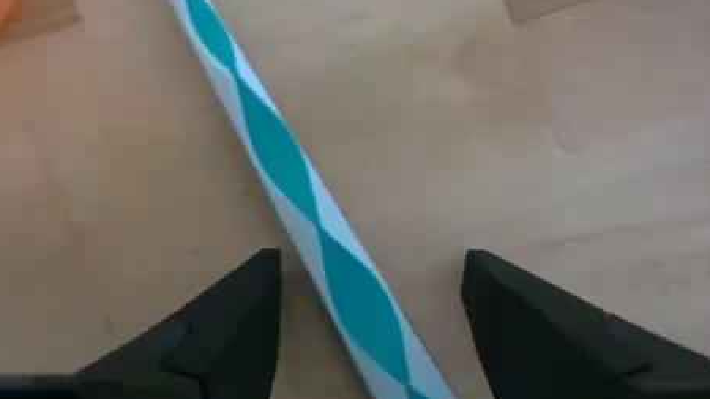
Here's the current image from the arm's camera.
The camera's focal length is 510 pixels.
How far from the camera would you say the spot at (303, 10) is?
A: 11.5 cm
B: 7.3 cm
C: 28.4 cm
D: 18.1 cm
A
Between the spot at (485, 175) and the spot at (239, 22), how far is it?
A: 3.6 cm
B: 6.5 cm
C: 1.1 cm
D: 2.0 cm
B
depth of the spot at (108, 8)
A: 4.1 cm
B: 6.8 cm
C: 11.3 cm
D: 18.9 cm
C
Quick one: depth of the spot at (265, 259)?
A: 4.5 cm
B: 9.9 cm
B
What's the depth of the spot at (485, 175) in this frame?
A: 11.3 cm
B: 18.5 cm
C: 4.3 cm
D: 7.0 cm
A
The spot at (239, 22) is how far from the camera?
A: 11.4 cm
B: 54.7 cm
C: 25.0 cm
A
